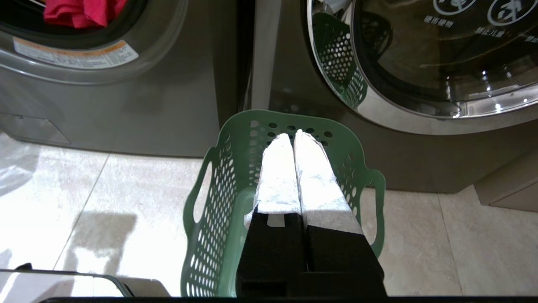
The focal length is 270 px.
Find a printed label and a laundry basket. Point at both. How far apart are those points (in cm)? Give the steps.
Printed label: at (109, 57), depth ≈ 54.5 cm
Laundry basket: at (212, 283), depth ≈ 55.4 cm
Offset in the image plane ≈ 50.3 cm
Depth offset = 55.4 - 54.5 = 0.9 cm
Straight-line distance = √(offset in the image plane² + depth offset²) = √(50.3² + 0.9²) = 50.3 cm
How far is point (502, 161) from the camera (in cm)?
68.0
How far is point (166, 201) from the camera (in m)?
0.75
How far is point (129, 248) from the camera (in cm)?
67.2
